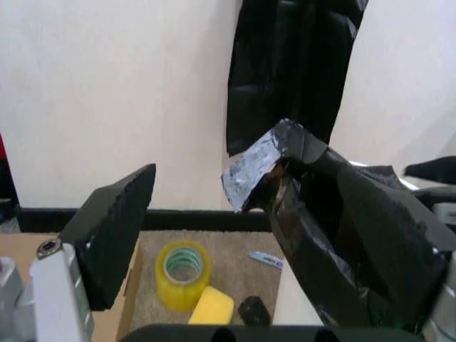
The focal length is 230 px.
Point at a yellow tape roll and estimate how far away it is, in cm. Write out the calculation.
Pixel: (179, 293)
Edges: (155, 275), (209, 275)
Size in the image = 209 − 155 = 54 px
Physical size ≈ 11.6 cm
Distance = focal length × physical size / size in the image = 230 × 11.6 / 54 = 49.4 cm
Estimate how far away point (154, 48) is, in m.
0.471
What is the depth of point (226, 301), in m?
0.481
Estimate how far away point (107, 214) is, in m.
0.080
